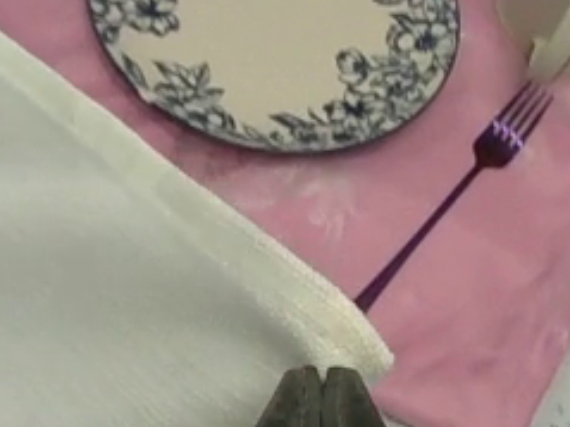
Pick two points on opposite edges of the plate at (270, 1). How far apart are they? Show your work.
Actual span ~ 21.5 cm
Edge pixels: (89, 2), (456, 2)
Span in the image = 456 - 89 = 367 px
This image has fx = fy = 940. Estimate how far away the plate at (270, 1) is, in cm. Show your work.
Depth = focal length * actual span / span in the image = 940 * 21.5 / 367 = 55.1 cm
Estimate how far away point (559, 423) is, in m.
0.495
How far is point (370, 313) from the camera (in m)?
0.492
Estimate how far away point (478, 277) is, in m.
0.514
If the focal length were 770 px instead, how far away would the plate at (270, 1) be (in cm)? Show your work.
Depth = focal length * actual span / span in the image = 770 * 21.5 / 367 = 45.1 cm
